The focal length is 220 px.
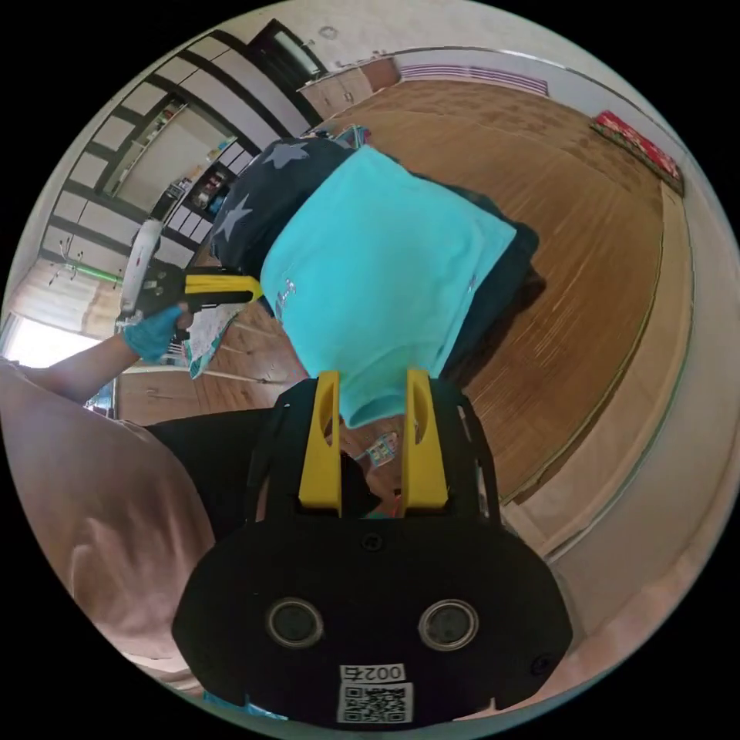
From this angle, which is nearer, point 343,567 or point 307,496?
point 343,567

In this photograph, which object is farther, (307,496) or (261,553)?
(307,496)

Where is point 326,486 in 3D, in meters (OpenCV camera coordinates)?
(-0.015, 0.036, 0.064)

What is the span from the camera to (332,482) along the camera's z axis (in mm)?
65

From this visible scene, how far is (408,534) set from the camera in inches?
1.81

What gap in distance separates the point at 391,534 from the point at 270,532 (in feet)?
0.104

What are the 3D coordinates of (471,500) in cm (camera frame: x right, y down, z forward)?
(3.1, 4.0, 5.8)

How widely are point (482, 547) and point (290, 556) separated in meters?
0.049

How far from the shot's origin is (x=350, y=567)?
0.039 m

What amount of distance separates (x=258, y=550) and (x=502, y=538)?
0.214ft

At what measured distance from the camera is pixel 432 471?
68 mm

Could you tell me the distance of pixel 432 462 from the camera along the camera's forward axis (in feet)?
0.231

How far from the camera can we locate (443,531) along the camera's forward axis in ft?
0.151

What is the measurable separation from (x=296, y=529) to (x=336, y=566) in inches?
0.57

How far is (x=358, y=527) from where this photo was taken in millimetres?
48

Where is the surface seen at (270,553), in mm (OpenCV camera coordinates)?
(-26, 45, 40)

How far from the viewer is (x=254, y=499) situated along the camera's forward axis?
0.057 metres

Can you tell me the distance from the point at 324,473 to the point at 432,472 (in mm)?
36

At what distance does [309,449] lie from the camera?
7.4cm
